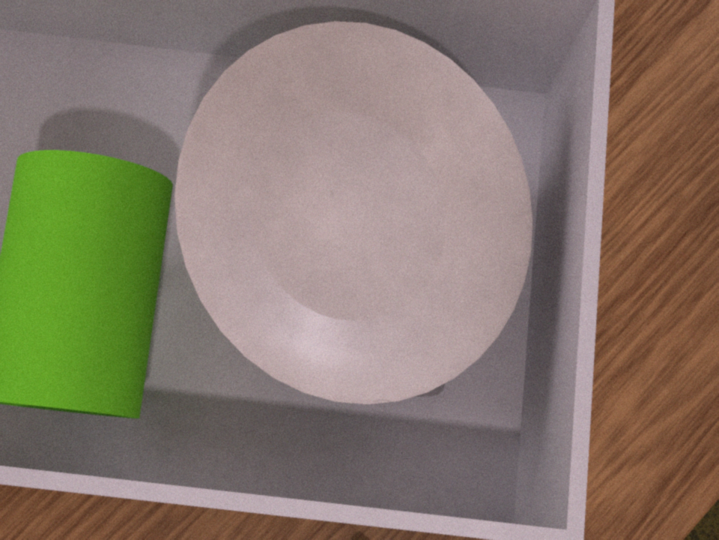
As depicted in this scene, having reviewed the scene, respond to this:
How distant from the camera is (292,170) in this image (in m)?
0.453

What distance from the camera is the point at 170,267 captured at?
558mm

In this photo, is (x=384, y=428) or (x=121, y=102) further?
(x=121, y=102)

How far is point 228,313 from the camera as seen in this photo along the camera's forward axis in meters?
0.419

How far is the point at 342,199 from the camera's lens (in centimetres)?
46.1

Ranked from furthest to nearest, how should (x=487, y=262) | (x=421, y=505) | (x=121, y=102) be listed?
(x=121, y=102), (x=421, y=505), (x=487, y=262)

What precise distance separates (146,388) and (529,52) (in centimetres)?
27.4

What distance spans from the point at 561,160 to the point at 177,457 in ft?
0.836

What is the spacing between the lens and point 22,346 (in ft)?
1.436

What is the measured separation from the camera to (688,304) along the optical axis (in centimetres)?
56.8

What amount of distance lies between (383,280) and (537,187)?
0.154m

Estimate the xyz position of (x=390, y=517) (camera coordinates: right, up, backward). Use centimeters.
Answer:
(1.3, -10.3, -41.9)

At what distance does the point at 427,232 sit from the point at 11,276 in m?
0.190

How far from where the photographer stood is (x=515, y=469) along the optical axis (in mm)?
541

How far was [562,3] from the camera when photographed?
1.595 ft

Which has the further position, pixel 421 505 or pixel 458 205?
pixel 421 505

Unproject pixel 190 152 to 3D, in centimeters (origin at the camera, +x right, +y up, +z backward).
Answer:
(-7.0, 4.9, -41.9)
